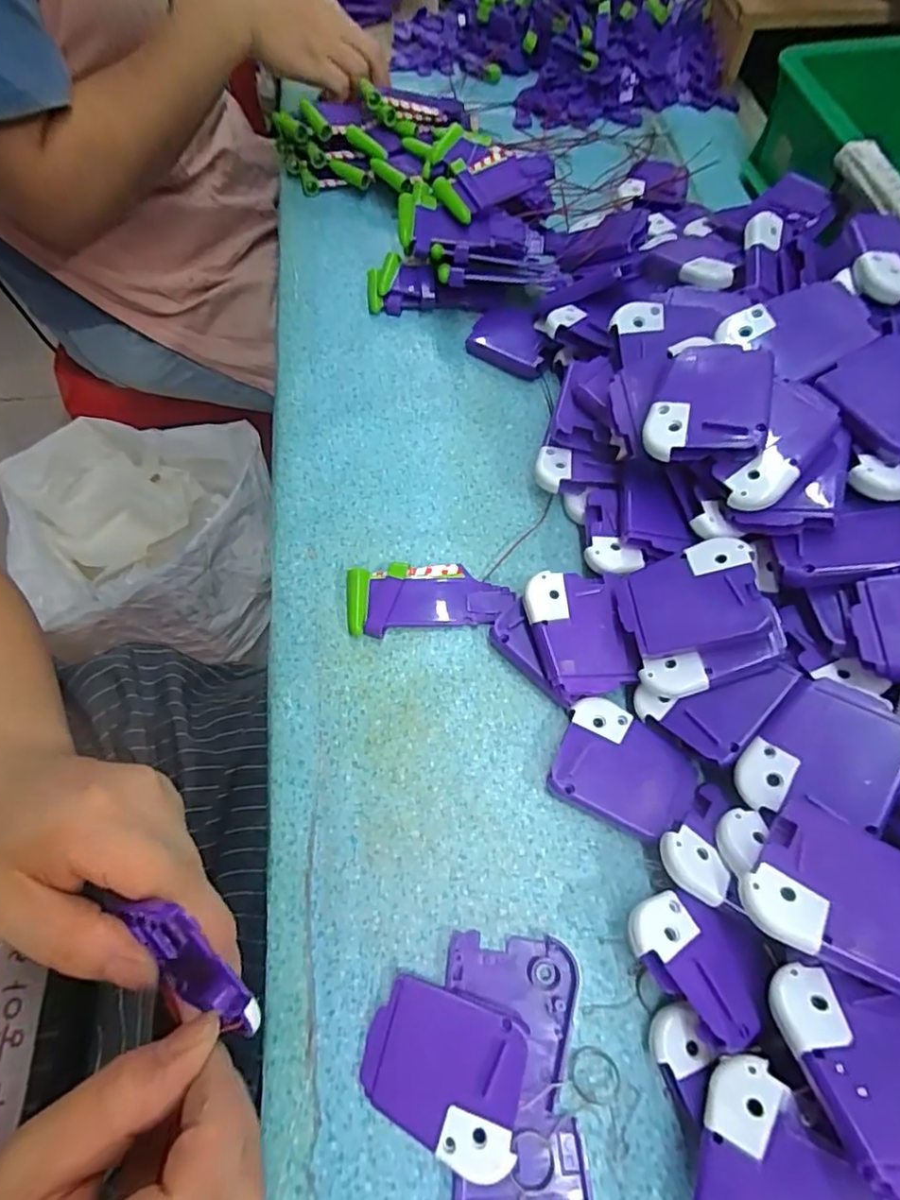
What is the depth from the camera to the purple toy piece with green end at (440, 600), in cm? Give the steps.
Edges: (346, 612), (514, 594)
Actual span across the line of sight ≈ 9.1 cm
Apparent span = √((514 - 346)² + (612 - 594)²) = 169 px
Focal length ≈ 600 px
Distance = focal length · actual span / apparent span = 600 · 9.1 / 169 = 32.3 cm
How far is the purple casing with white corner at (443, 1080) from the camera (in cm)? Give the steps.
Edges: (455, 992), (455, 1175)
Actual span across the line of sight ≈ 7.2 cm
Apparent span = 1175 - 992 = 183 px
Distance = focal length · actual span / apparent span = 600 · 7.2 / 183 = 23.6 cm
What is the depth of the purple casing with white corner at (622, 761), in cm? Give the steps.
Edges: (562, 737), (692, 803)
Actual span across the line of sight ≈ 6.9 cm
Apparent span = √((692 - 562)² + (803 - 737)²) = 146 px
Distance = focal length · actual span / apparent span = 600 · 6.9 / 146 = 28.4 cm
